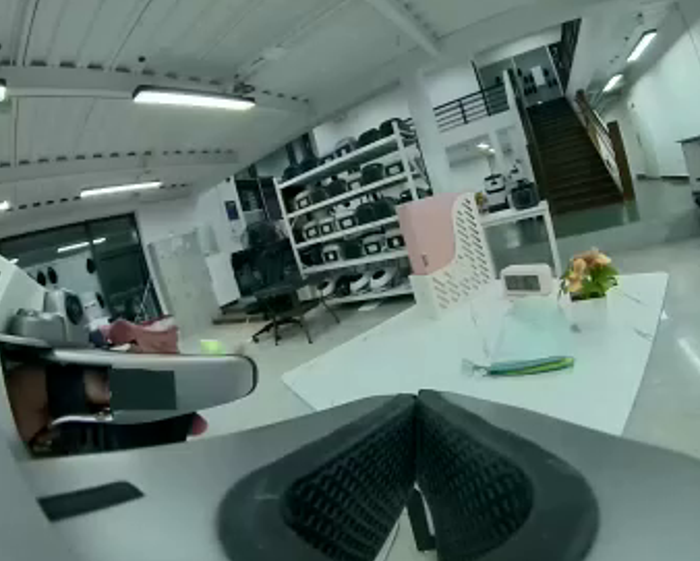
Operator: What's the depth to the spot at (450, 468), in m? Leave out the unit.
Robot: 0.088
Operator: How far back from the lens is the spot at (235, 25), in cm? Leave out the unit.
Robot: 203.3
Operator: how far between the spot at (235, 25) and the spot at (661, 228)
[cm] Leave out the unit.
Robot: 444.6
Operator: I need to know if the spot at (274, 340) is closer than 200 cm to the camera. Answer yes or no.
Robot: No
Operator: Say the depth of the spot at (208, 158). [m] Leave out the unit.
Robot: 4.292
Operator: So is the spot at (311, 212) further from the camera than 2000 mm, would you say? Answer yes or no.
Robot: Yes
